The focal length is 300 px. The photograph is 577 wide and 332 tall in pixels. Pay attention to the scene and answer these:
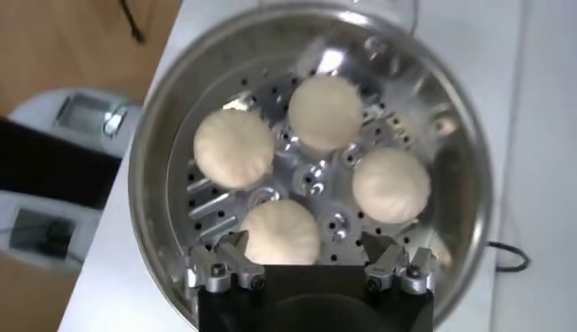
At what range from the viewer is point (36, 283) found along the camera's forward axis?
103.9cm

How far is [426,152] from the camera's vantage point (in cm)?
29.7

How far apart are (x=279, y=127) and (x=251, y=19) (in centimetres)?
10.5

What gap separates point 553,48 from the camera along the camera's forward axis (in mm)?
519

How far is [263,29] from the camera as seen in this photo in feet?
0.888

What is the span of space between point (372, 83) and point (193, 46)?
7.39 inches

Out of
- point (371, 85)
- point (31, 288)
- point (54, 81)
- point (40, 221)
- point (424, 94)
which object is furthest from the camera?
point (54, 81)

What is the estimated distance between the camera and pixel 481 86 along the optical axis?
0.513 meters

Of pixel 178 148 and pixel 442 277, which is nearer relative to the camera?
pixel 442 277

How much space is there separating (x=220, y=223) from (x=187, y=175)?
57 millimetres

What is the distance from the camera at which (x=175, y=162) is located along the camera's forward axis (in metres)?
0.285

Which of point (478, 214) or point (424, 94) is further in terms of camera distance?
point (424, 94)

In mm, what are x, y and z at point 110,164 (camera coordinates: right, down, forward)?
(-551, -8, 891)

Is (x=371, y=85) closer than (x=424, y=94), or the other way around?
(x=424, y=94)

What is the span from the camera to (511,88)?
0.519m

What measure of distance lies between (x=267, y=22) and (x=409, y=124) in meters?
0.179

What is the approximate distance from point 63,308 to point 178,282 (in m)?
1.163

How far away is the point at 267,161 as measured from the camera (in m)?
0.271

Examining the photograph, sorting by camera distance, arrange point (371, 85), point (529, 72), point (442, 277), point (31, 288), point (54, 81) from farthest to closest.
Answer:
point (54, 81) > point (31, 288) > point (529, 72) > point (371, 85) > point (442, 277)

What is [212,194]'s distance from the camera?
0.959ft

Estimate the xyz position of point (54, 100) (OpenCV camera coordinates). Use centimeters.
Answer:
(-77.8, -21.8, 95.8)

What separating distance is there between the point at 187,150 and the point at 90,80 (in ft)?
3.861

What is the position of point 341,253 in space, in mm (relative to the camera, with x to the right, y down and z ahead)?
(49, 86, 294)
